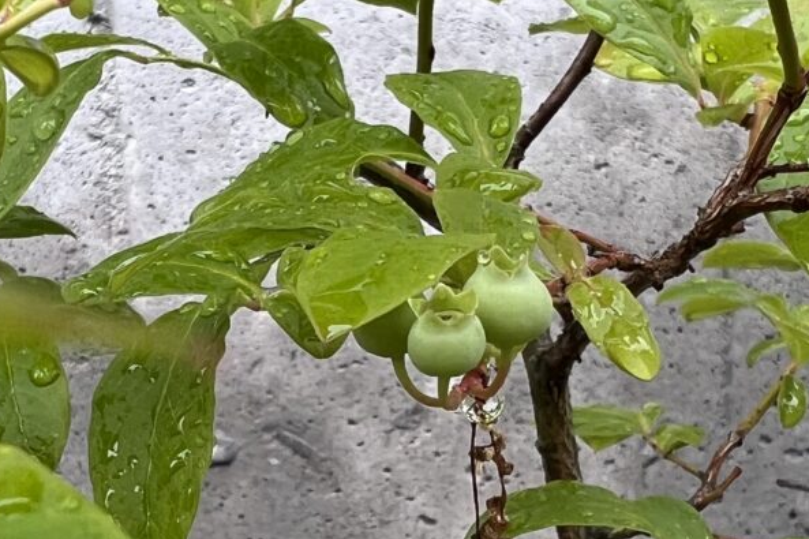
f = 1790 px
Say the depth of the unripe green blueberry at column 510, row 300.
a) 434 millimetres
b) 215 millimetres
b
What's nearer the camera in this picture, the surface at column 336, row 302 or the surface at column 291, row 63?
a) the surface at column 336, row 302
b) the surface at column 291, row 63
a
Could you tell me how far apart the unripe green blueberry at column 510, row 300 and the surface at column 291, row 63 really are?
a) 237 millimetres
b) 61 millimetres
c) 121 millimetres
b
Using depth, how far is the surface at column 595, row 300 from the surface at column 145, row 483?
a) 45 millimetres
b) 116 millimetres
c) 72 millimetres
c
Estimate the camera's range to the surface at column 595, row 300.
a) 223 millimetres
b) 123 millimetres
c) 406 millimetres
a
